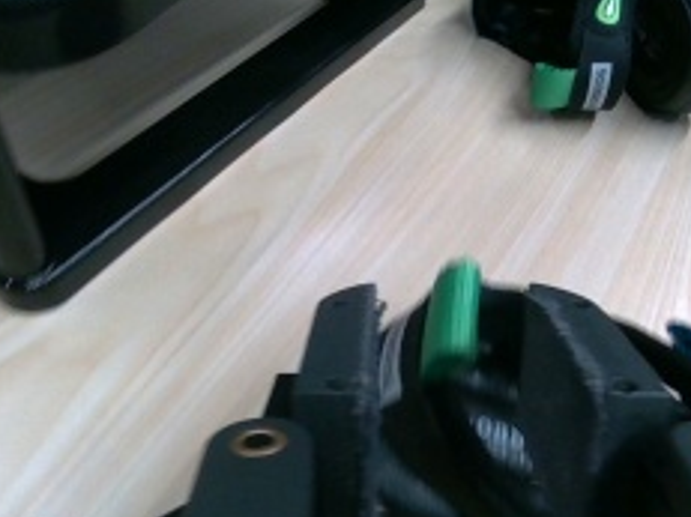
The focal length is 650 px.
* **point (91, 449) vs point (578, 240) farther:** Point (578, 240).
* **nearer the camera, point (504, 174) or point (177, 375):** Point (177, 375).
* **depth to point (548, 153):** 0.296 meters.
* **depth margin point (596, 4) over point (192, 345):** 0.064 meters.
